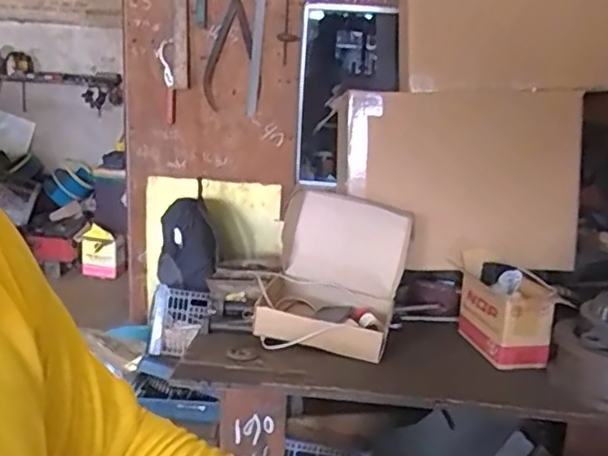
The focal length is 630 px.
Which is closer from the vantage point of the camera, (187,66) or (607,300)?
(607,300)

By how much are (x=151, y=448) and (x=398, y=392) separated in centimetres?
83.7

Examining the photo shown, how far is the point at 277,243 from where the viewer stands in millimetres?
2209

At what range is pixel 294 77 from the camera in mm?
2072

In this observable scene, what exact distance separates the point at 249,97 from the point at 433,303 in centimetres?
95.8

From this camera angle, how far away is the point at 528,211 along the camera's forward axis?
1.622m

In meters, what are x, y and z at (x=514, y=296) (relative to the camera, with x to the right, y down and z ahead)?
(0.442, 0.144, 1.314)

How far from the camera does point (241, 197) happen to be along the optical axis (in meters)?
2.159

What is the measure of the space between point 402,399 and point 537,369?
1.050ft

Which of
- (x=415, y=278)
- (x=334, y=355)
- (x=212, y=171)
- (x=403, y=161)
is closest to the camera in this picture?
(x=334, y=355)

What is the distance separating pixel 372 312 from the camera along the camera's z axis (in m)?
1.404

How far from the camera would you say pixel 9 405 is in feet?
0.745

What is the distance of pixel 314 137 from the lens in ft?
8.378

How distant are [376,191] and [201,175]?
614 millimetres

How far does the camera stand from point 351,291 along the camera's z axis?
143.3 centimetres

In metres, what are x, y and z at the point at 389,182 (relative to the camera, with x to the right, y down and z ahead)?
(0.263, -0.140, 1.920)

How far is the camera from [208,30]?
6.515 feet

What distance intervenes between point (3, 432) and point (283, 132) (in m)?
1.951

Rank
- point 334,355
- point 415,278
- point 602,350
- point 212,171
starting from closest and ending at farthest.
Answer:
point 602,350
point 334,355
point 415,278
point 212,171

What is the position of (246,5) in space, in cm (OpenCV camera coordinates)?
(-18.3, -70.3, 197.9)

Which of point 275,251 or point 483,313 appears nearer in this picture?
point 483,313

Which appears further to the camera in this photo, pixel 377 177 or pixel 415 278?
pixel 377 177

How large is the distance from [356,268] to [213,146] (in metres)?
0.889
